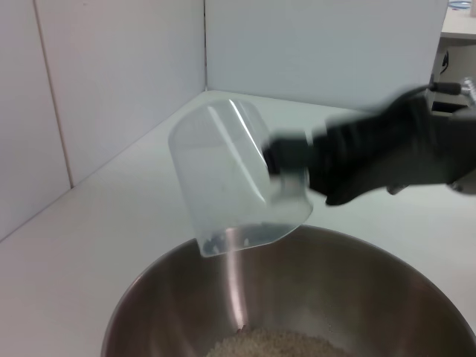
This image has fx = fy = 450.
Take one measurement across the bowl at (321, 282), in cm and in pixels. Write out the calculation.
Actual size ≈ 20.5 cm
Edges: (126, 291), (440, 291)
Size in pixels = 440 - 126 = 314 px
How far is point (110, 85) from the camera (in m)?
0.60
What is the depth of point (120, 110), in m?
0.63
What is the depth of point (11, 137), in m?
0.47
